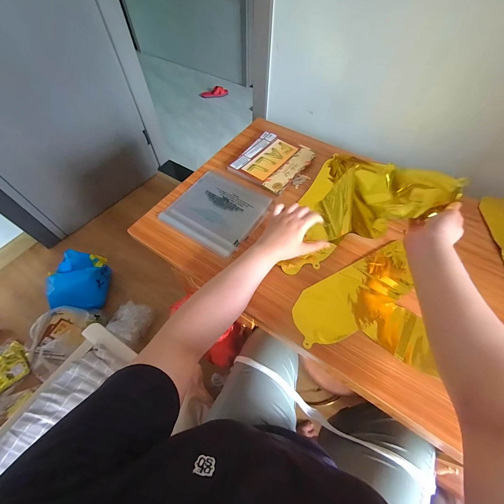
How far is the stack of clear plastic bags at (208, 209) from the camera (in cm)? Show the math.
Edges: (158, 217), (271, 199)
True size ≈ 27.5 cm
Size in the image = √((271 - 158)² + (217 - 199)²) = 114 px
Focal length ≈ 240 px
Depth = focal length × true size / size in the image = 240 × 27.5 / 114 = 57.9 cm
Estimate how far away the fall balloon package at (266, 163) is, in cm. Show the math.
Edges: (228, 168), (314, 154)
True size ≈ 24.0 cm
Size in the image = √((314 - 228)² + (168 - 154)²) = 87 px
Depth = focal length × true size / size in the image = 240 × 24.0 / 87 = 66.2 cm
